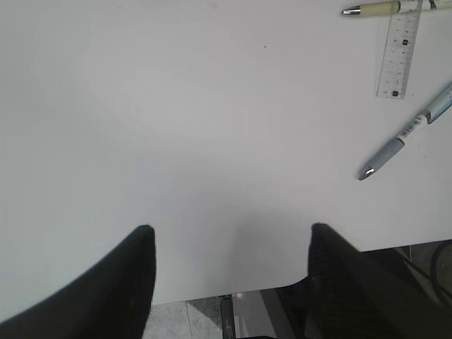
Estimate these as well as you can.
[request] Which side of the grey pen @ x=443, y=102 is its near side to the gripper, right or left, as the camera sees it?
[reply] left
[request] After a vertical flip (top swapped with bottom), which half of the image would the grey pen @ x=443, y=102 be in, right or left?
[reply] right
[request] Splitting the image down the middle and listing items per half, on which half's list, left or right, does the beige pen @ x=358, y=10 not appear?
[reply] left
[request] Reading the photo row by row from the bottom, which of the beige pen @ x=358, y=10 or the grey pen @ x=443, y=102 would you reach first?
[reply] the grey pen
